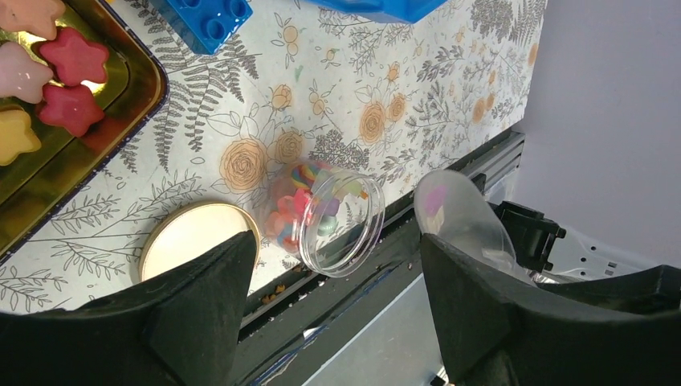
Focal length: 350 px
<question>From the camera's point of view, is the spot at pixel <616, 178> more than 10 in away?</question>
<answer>Yes.</answer>
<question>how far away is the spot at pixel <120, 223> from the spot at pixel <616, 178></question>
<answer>Approx. 31.7 in.</answer>
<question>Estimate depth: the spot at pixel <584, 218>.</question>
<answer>Approx. 28.6 in.</answer>
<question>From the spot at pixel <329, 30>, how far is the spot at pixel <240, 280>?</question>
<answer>Approx. 8.5 in.</answer>
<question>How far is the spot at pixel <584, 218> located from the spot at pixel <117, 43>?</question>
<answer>Approx. 33.4 in.</answer>
